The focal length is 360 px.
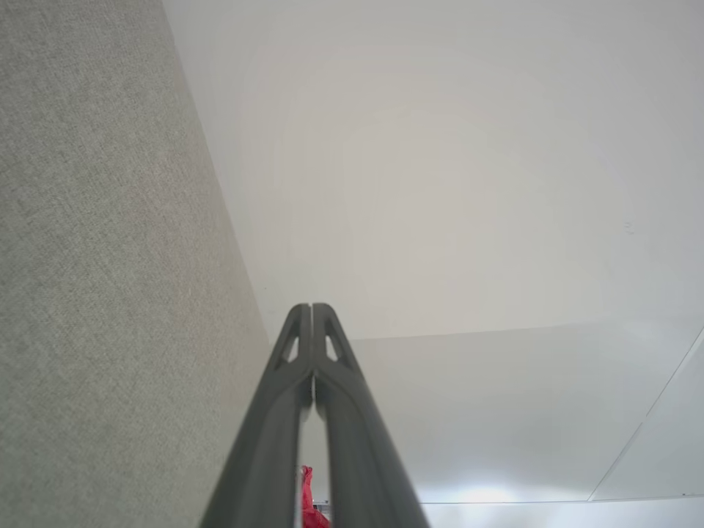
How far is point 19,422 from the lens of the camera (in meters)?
0.126

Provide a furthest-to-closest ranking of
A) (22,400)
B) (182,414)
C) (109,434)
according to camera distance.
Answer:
1. (182,414)
2. (109,434)
3. (22,400)

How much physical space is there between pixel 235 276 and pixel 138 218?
0.212m

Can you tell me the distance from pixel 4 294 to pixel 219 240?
0.259 meters

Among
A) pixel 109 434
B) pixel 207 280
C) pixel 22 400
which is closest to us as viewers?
pixel 22 400

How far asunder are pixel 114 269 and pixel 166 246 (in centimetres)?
6.6

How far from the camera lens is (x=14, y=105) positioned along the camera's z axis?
139mm

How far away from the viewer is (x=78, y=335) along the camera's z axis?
0.528ft

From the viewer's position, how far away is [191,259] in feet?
0.987

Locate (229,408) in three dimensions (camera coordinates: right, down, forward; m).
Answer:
(-0.123, 0.145, 0.342)

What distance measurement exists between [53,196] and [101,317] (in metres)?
0.066

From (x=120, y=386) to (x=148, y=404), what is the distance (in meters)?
0.030

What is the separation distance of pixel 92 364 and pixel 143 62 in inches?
8.78

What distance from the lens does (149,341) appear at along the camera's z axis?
219mm

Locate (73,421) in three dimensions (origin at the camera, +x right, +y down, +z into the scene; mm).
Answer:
(-132, 75, 152)

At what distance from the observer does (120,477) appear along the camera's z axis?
0.586 feet

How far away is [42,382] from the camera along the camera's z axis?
0.138m

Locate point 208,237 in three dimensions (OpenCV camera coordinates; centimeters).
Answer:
(-14.4, -2.7, 35.1)

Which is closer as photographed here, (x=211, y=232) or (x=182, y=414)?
(x=182, y=414)

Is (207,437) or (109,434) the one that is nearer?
(109,434)

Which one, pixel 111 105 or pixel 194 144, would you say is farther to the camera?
pixel 194 144

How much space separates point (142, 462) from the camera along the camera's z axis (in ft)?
0.647

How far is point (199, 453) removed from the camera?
0.875ft
